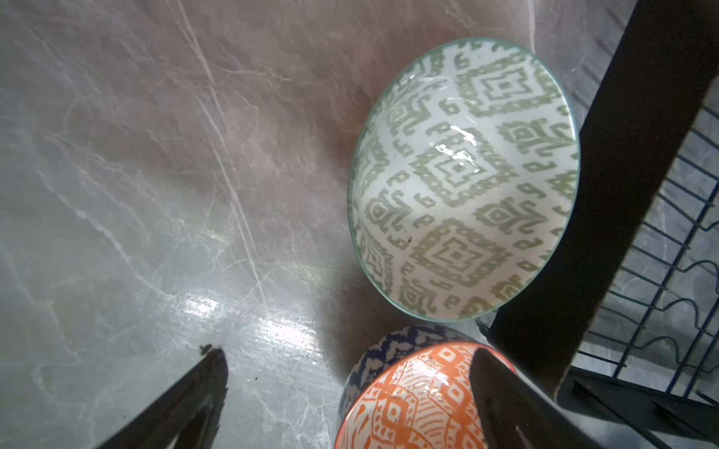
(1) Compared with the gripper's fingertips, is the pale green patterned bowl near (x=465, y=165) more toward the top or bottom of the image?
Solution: Top
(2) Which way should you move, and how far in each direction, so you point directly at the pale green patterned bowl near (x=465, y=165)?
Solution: Right by 7.5 cm; up by 4.5 cm
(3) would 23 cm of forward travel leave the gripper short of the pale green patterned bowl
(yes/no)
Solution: No
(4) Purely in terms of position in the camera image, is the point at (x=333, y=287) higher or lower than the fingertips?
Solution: Higher
